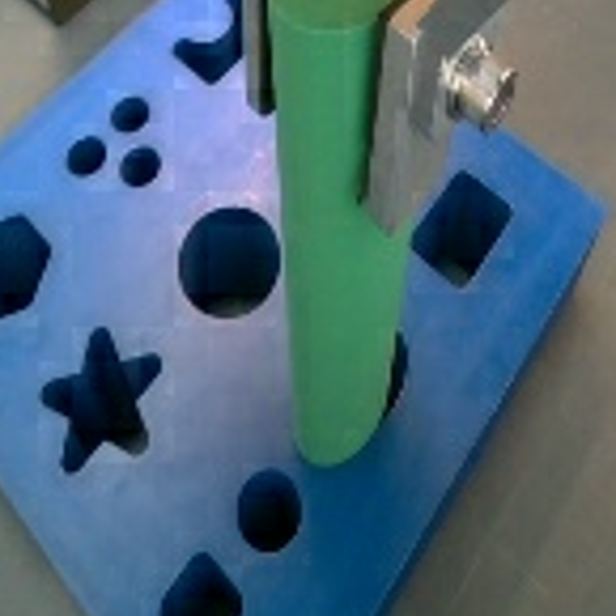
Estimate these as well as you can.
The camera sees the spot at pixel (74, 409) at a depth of 26.8 cm.
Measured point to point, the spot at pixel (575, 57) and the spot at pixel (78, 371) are 31.6 cm apart.
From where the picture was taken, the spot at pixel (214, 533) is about 23.2 cm away.
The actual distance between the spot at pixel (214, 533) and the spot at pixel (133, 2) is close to 29.3 cm.
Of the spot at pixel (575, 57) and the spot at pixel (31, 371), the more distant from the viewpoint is the spot at pixel (575, 57).
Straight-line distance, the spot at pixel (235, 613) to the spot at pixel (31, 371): 10.6 cm.
